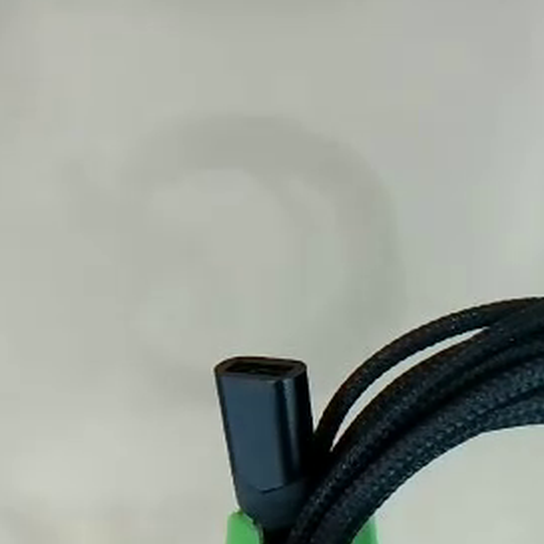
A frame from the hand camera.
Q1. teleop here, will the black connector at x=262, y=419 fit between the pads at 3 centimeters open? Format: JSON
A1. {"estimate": true}

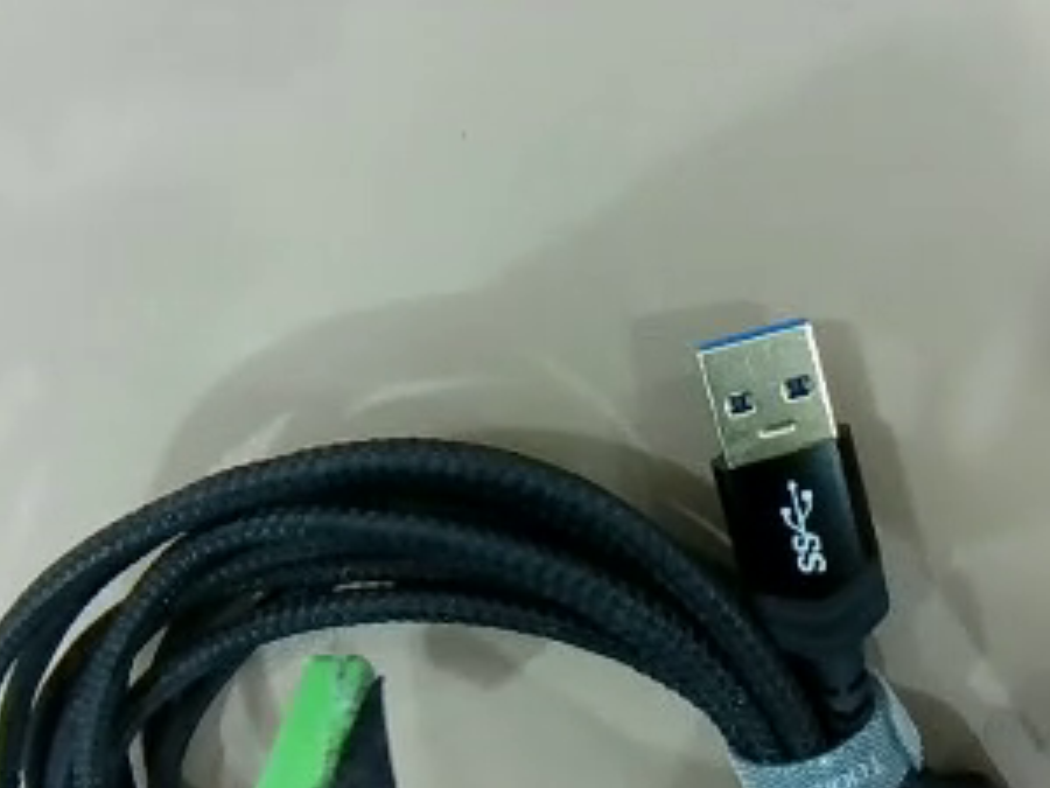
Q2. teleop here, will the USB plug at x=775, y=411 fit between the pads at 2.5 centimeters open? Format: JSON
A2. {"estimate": true}

